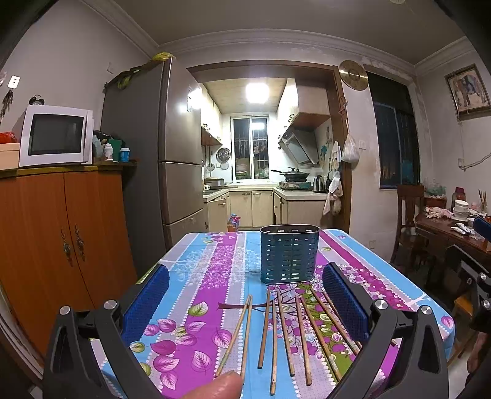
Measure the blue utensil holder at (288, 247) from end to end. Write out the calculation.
True size ≈ 15.5 cm
Edge pixels: (289, 224), (290, 283)
Size in pixels = √((290 - 289)² + (283 - 224)²) = 59 px
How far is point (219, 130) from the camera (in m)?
3.252
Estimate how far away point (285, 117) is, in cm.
247.0
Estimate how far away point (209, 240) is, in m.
0.803
